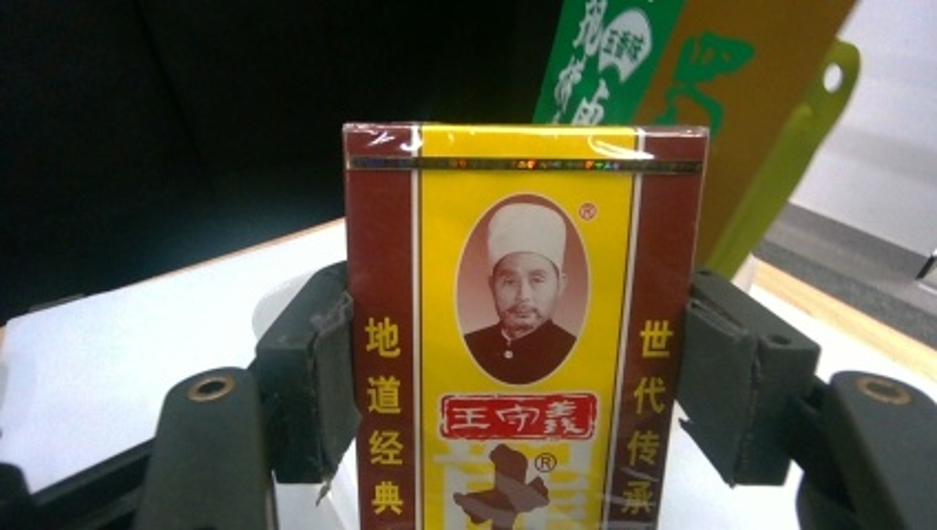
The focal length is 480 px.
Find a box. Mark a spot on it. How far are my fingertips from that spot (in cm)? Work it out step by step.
Where the fingertips would meet: pixel (505, 292), depth ~ 11.2 cm
Box: pixel (522, 226), depth ~ 8.0 cm
Ahead = object depth - fingertip depth = 8.0 - 11.2 = -3.2 cm
Right of the fingertips ~ 0.0 cm
Down from the fingertips ~ -1.3 cm
Distance = sqrt(ahead**2 + right**2 + down**2) = sqrt((-3.2)**2 + 0.0**2 + (-1.3)**2) = 3.5 cm
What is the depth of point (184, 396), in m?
0.064
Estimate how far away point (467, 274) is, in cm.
8.2
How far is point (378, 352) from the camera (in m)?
0.085
